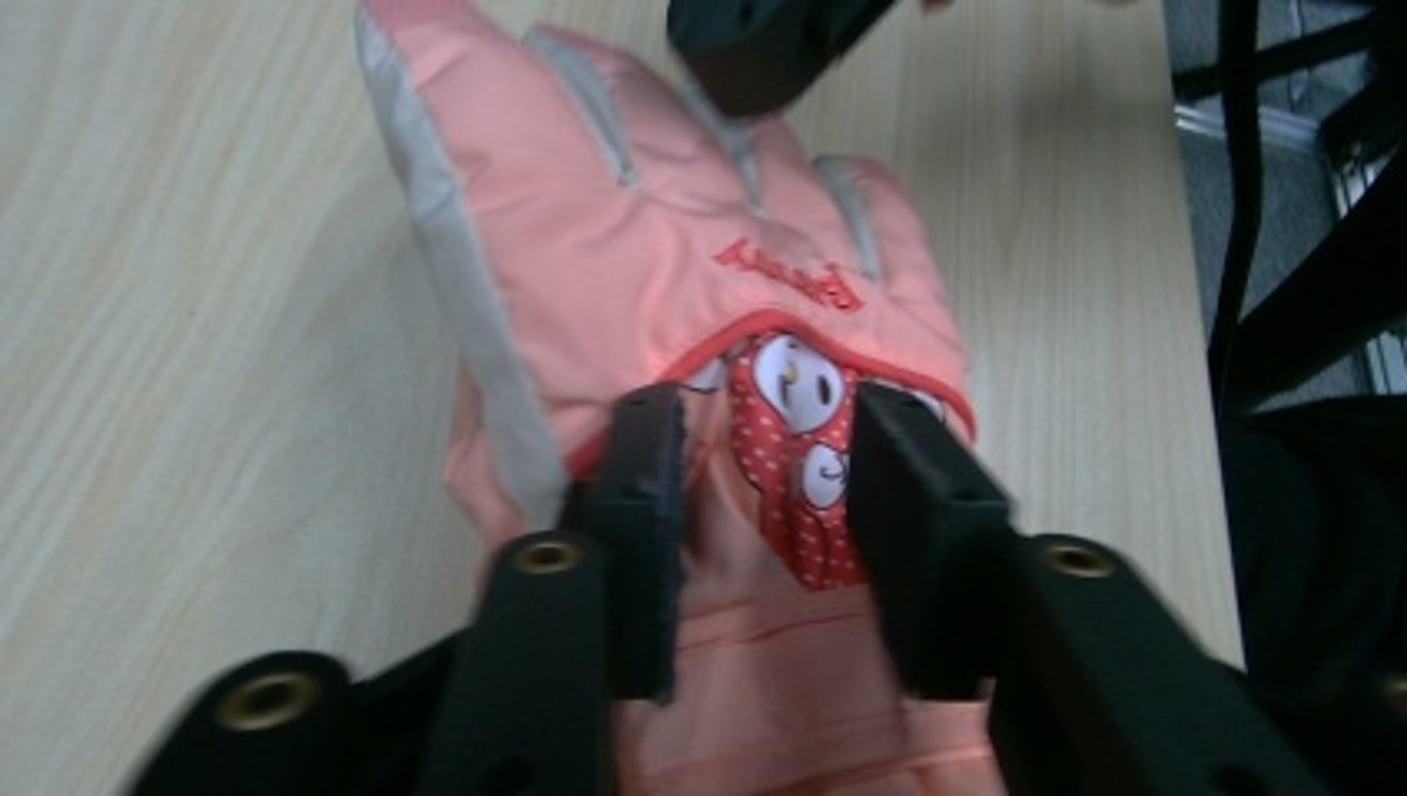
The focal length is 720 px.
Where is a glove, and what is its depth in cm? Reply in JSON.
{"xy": [652, 253], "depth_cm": 11.0}
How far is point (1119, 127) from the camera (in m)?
0.261
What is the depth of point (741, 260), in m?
0.121
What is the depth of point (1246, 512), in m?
0.318
